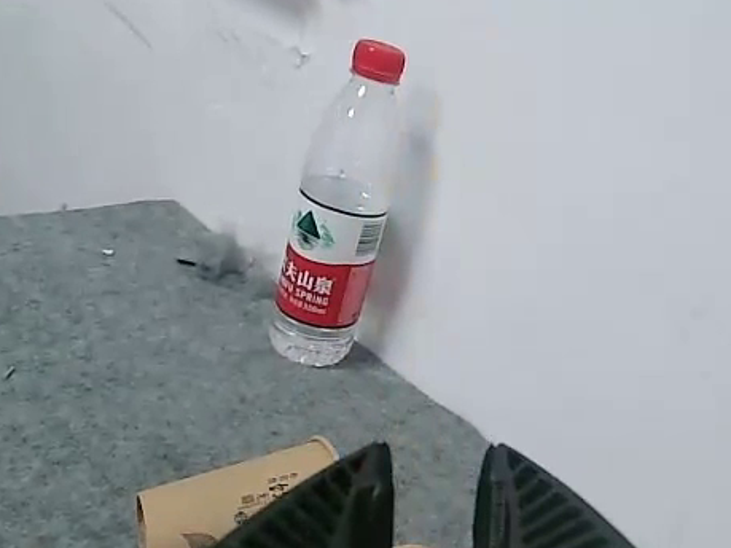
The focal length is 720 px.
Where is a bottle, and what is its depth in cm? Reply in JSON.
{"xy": [332, 225], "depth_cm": 50.5}
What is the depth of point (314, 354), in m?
0.550
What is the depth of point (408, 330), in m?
0.569
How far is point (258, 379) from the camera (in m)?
0.517
